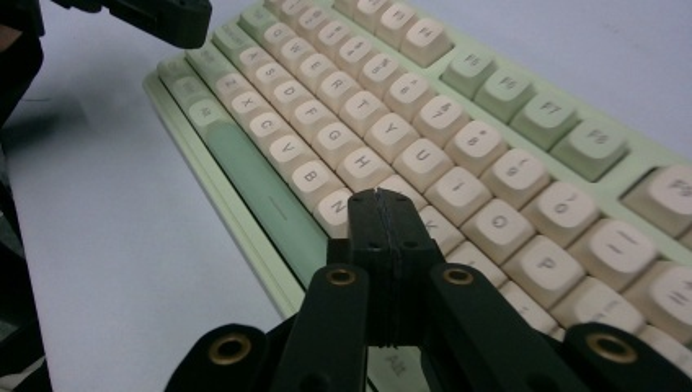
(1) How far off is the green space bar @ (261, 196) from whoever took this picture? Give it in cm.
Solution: Roughly 14.4 centimetres from the viewpoint.
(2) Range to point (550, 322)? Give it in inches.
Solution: About 4.1 inches from the camera.
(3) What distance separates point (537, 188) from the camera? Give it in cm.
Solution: The camera is 12.2 centimetres from point (537, 188).
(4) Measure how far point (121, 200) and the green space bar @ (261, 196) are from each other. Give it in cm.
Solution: approx 10.0 centimetres
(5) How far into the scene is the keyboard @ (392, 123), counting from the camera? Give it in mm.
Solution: Close to 149 millimetres.
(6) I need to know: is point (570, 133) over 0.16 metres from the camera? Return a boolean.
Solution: False
